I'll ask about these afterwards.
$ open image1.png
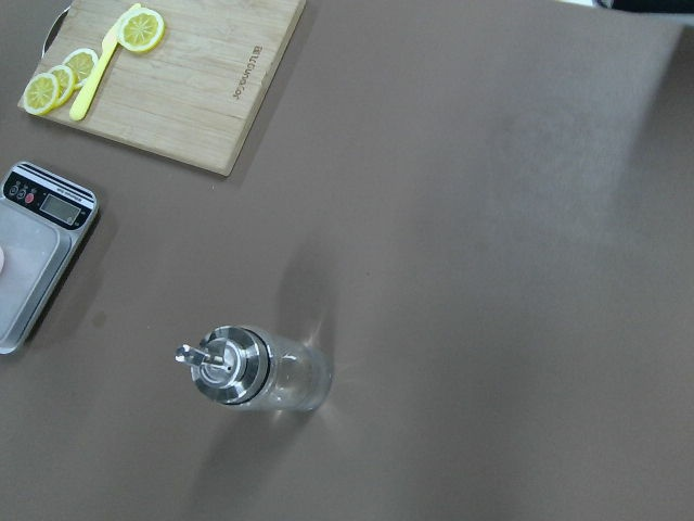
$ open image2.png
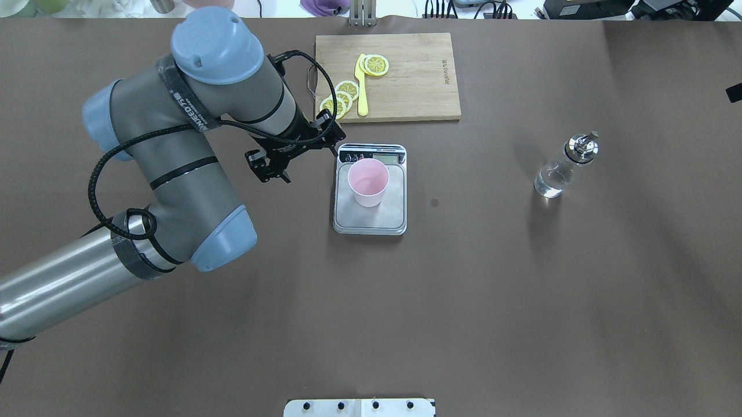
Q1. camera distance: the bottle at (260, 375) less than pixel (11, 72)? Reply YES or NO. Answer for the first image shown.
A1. YES

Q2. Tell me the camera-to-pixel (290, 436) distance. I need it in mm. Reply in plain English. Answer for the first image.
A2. Measured from the camera, pixel (290, 436) is 480 mm away.

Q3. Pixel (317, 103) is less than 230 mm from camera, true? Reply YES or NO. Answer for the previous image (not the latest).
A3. NO

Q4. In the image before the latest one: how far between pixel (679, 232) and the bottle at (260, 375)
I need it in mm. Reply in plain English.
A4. Pixel (679, 232) and the bottle at (260, 375) sit about 383 mm from each other.

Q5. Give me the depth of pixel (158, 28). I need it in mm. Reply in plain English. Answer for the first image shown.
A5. The distance from the camera to pixel (158, 28) is 617 mm.

